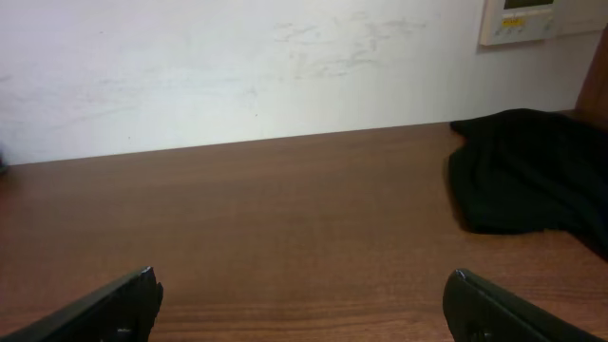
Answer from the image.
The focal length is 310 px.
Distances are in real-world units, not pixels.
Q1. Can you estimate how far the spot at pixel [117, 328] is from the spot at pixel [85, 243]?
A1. roughly 40.1 centimetres

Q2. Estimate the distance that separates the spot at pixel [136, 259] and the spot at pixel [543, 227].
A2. roughly 46.3 centimetres

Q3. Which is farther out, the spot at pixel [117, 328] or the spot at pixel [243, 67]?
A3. the spot at pixel [243, 67]

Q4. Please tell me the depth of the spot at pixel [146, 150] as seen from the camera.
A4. roughly 64.2 centimetres

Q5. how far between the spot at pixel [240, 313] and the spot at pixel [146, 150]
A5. roughly 47.8 centimetres

